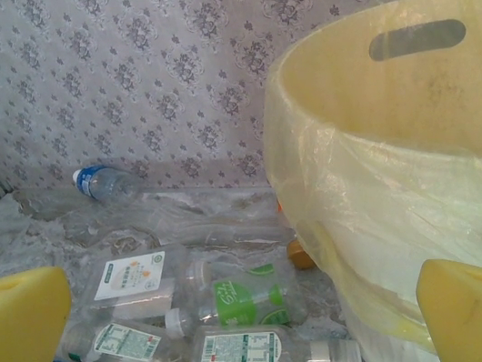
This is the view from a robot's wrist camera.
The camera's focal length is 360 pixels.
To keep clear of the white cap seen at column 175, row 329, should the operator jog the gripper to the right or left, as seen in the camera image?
right
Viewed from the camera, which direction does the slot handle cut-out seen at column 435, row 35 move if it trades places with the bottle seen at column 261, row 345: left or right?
left
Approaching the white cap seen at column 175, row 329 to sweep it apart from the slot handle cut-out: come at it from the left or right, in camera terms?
right
